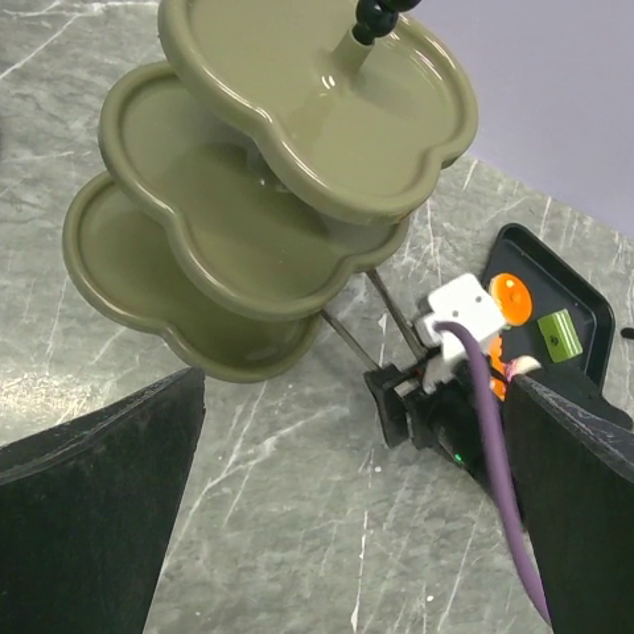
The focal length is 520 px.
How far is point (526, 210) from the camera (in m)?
0.774
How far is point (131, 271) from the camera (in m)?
0.463
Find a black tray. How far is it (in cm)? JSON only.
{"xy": [555, 284], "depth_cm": 76.3}
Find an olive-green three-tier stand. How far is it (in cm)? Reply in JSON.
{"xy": [274, 155], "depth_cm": 26.5}
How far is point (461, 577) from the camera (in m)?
0.556
